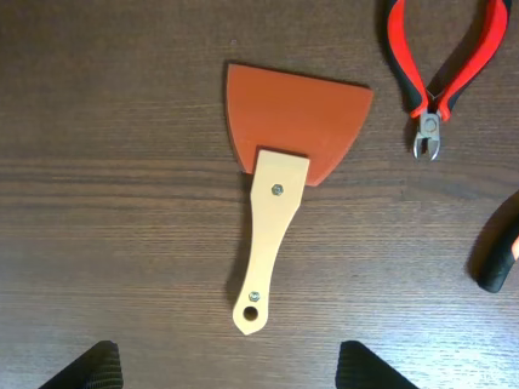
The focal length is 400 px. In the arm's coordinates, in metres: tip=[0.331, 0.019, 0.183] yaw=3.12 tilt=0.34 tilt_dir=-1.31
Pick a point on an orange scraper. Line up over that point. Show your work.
Orange scraper: at (295, 114)
Going straight down, the gripper lands at: (249, 240)
Error right in the picture ≈ 0.030 m
Error up in the picture ≈ 0.086 m
Picture right, in the arm's axes = (cos(yaw), sin(yaw)) = (cos(3.12), sin(3.12)) = (-1.000, 0.022)
Picture up, in the arm's axes = (-sin(yaw), cos(yaw)) = (-0.022, -1.000)
Move = error right · picture right + error up · picture up = 0.030 · (-1.000, 0.022) + 0.086 · (-0.022, -1.000) = (-0.032, -0.085) m
Goal = tip + move = (0.331, 0.019) + (-0.032, -0.085) = (0.299, -0.066) m
Distance to move = √((-0.032)² + (-0.085)²) = 0.091 m
Lined up already (within 0.02 m)? 0.091 ≥ 0.02, so no
